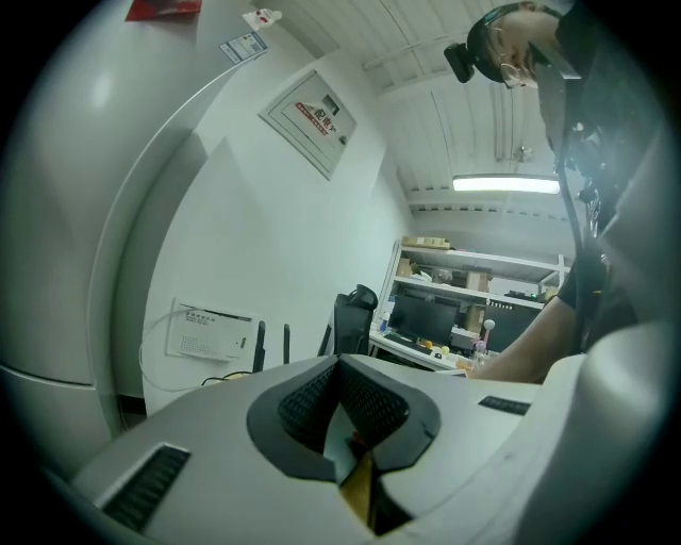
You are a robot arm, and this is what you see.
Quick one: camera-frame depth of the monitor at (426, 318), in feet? It's roughly 4.6 feet from the lens.
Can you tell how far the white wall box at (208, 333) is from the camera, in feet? 1.6 feet or so.
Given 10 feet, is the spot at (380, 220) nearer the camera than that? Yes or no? yes
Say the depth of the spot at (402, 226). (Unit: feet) That's 7.5 feet.
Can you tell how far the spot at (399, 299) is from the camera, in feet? Maybe 5.3 feet.
